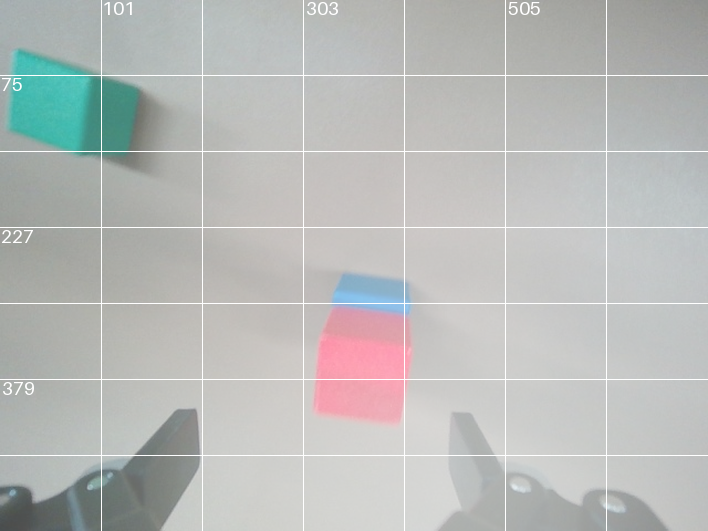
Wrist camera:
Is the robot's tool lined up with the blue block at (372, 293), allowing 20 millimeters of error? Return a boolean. False
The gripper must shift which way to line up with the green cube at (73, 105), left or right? Left.
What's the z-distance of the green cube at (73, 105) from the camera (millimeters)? 252 millimeters.
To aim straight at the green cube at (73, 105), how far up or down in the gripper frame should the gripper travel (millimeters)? 145 millimeters up.
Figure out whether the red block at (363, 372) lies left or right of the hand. Right.
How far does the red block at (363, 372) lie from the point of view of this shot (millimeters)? 231 millimeters.
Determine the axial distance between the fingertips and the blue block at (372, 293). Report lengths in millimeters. 122 millimeters.
